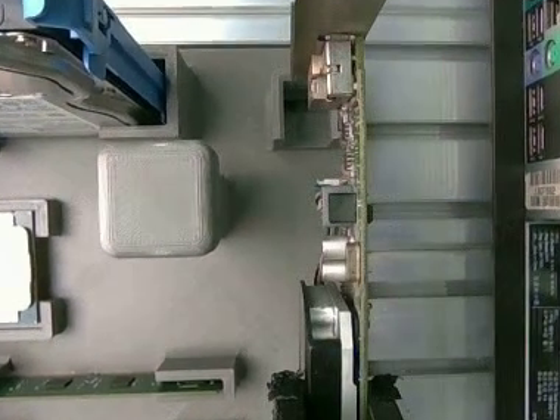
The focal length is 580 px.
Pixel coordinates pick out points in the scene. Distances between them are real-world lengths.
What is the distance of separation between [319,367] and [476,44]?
0.692ft

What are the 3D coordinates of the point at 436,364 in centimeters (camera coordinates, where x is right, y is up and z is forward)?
(8.0, -7.9, 29.0)

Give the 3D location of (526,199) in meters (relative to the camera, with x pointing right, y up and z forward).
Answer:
(0.117, 0.005, 0.271)

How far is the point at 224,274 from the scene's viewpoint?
28.7 centimetres

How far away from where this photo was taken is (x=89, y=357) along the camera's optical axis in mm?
285

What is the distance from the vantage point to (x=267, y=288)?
0.287 m

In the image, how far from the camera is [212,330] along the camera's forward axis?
0.286 meters

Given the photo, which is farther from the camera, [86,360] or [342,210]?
[86,360]

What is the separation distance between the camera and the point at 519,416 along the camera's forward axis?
273 mm

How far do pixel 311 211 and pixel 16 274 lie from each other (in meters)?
0.140

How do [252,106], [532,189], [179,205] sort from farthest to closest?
[252,106], [532,189], [179,205]

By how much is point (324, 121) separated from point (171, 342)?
0.131 meters

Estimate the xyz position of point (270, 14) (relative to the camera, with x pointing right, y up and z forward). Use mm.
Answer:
(-5, 97, 290)

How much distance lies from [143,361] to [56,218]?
0.081 m

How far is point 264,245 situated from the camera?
287 mm

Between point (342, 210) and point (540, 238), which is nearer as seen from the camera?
point (342, 210)

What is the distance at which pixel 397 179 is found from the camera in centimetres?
29.0

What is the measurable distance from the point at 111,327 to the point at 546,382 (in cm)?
21.3

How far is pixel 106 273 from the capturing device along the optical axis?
0.938ft

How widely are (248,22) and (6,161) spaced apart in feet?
0.444

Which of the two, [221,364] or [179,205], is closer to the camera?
[179,205]

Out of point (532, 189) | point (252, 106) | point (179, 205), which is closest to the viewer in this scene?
point (179, 205)

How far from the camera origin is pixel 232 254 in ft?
0.940
